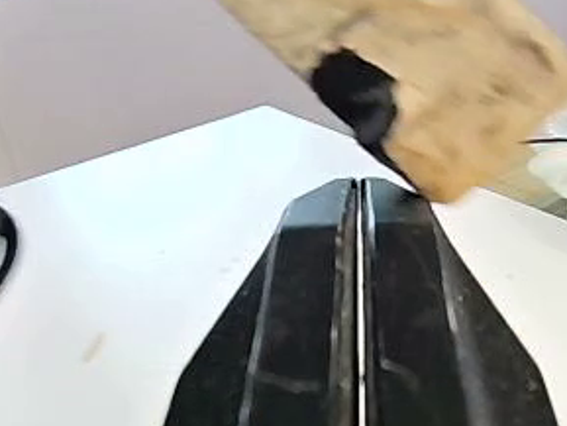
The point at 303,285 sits 6.9 centimetres from the camera.
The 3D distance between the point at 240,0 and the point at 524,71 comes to 4.1 centimetres.
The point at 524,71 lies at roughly 8.0 centimetres from the camera.
